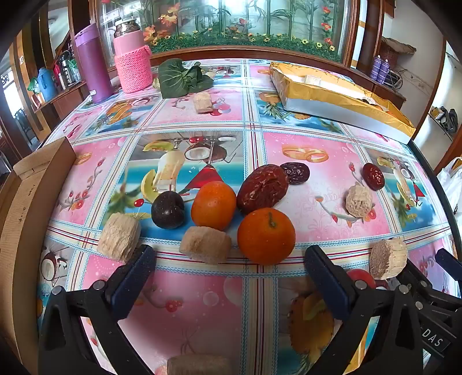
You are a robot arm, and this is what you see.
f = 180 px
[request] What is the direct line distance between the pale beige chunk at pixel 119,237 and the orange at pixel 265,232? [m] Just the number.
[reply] 0.089
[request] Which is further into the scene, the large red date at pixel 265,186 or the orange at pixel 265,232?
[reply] large red date
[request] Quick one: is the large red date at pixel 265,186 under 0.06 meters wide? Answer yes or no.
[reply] Yes.
